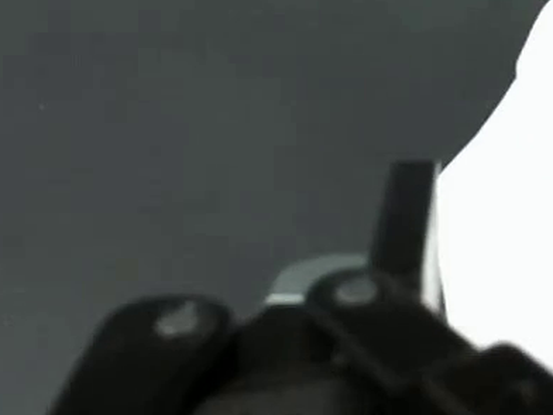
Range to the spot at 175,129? about 48.1 centimetres
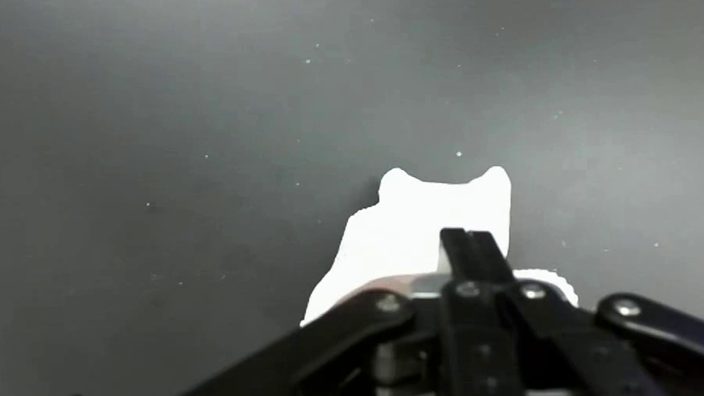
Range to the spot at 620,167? about 37.9 centimetres
